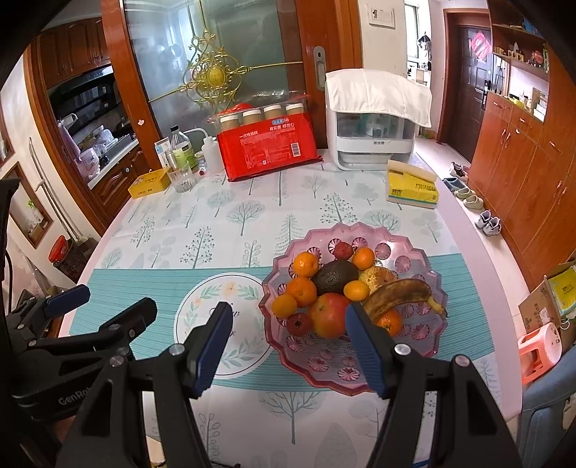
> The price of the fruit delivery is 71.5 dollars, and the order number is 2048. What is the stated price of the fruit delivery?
The stated price of the fruit delivery is 71.5 dollars.
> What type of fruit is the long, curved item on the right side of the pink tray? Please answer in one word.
Banana
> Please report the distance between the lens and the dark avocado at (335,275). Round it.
Approximately 33 cm.
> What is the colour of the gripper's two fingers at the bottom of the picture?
The gripper's fingers are black.
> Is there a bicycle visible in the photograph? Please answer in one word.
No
